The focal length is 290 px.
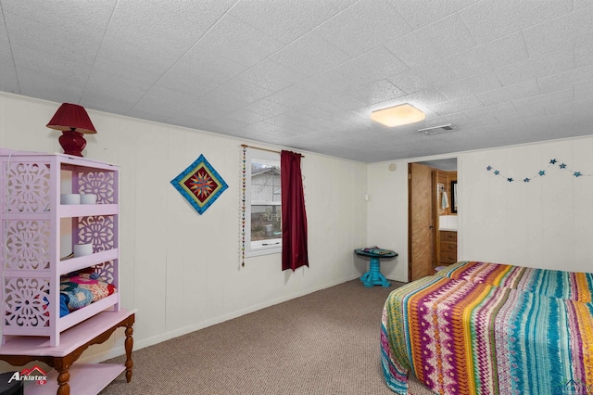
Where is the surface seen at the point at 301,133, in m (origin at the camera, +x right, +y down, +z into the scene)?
(0.06, -0.77, 3.50)

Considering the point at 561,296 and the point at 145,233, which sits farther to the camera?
the point at 145,233

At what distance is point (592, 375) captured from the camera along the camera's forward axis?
1.57 meters

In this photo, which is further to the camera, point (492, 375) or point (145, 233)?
point (145, 233)

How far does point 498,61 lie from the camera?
1706mm

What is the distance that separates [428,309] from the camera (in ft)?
6.97

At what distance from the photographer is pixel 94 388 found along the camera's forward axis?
199cm

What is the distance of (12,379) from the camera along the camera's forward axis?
173 cm

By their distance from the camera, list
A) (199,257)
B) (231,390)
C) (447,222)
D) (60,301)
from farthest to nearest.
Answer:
(447,222)
(199,257)
(231,390)
(60,301)

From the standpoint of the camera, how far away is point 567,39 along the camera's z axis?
1476mm

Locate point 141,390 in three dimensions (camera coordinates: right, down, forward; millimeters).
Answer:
(-1207, 1502, 2232)

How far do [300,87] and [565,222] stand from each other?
3907mm

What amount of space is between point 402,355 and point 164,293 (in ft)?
7.90

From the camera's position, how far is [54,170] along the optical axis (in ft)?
5.88

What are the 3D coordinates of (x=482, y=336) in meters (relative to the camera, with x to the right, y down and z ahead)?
(1.23, 0.91, 1.89)

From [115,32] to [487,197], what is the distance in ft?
15.7

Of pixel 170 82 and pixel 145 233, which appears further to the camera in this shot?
pixel 145 233

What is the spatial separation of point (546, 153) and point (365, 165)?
2.80 meters

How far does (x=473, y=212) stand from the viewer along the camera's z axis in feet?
14.4

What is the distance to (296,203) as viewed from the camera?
4.35 m

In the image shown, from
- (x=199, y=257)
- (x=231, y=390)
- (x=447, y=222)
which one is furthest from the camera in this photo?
(x=447, y=222)

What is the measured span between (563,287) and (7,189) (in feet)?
14.3

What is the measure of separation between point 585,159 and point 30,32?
17.5ft
